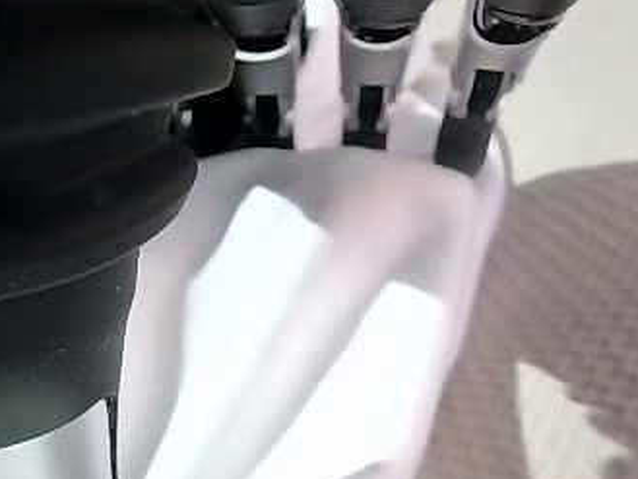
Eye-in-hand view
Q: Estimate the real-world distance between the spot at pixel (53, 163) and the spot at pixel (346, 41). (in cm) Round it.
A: 10 cm.
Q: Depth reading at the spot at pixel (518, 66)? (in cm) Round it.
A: 14 cm.
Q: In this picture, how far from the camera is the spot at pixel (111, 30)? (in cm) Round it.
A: 5 cm.
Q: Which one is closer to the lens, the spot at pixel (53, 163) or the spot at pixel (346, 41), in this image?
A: The spot at pixel (53, 163).
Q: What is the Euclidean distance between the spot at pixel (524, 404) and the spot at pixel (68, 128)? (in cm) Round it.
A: 11 cm.
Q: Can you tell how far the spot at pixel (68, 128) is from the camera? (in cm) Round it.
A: 5 cm.
